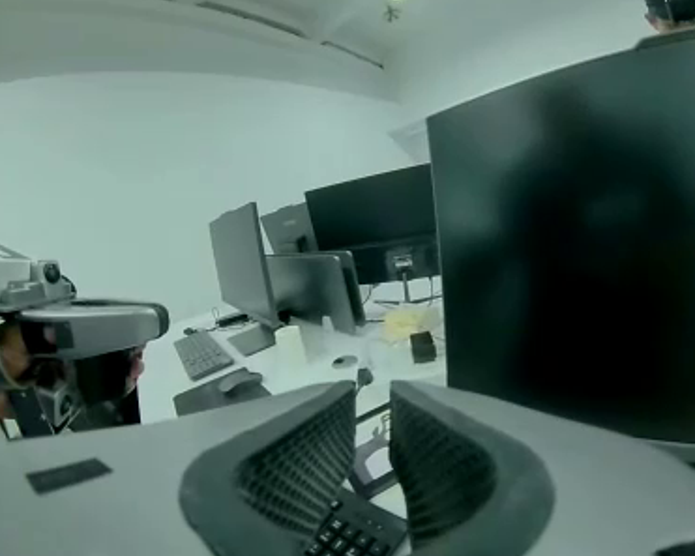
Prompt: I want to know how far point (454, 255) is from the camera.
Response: 26.6 centimetres

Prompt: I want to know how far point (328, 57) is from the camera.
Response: 264.8 centimetres

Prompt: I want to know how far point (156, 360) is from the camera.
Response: 91.0 centimetres

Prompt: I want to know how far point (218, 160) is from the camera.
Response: 203.8 centimetres

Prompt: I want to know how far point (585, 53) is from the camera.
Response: 157.3 centimetres

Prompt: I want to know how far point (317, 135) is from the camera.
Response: 260.0 centimetres

